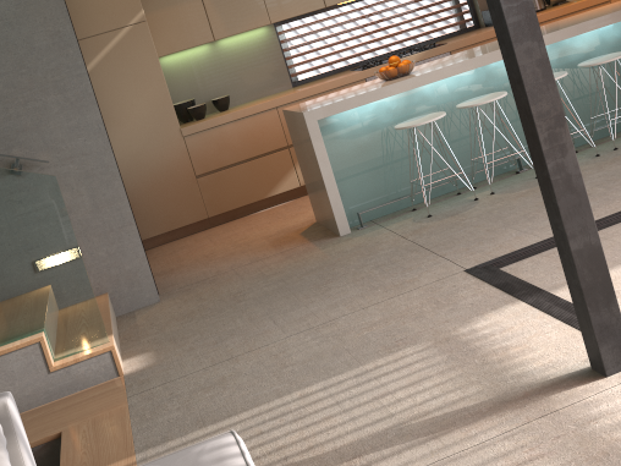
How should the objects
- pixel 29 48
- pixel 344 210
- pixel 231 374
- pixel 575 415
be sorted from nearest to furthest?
pixel 575 415
pixel 231 374
pixel 29 48
pixel 344 210

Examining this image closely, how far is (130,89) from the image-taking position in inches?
360

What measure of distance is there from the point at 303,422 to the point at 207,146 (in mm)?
5144

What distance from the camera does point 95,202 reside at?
23.6 feet

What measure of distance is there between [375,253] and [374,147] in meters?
1.17

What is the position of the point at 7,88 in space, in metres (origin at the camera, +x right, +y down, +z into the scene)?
(-1.93, -0.92, 6.98)

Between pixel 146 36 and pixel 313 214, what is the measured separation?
6.95ft

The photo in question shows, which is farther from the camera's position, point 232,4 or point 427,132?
point 232,4

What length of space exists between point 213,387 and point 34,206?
4.66 feet

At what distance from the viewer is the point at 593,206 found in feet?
20.5

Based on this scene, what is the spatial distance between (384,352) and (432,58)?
16.9 feet

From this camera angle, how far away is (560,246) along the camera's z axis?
394cm

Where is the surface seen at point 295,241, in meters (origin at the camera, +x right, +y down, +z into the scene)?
(-0.11, 0.06, 7.87)

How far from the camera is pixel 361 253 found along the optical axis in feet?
22.7

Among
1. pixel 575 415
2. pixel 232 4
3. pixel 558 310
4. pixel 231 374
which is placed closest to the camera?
pixel 575 415

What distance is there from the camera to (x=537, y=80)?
3.74m

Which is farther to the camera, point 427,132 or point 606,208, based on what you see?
point 427,132

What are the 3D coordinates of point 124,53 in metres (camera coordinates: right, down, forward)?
(-1.57, -1.51, 9.08)

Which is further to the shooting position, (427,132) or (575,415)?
(427,132)

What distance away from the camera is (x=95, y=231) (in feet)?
23.7

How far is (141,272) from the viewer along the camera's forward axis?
24.0ft

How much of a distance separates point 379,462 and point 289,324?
205 cm

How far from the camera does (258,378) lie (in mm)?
5194
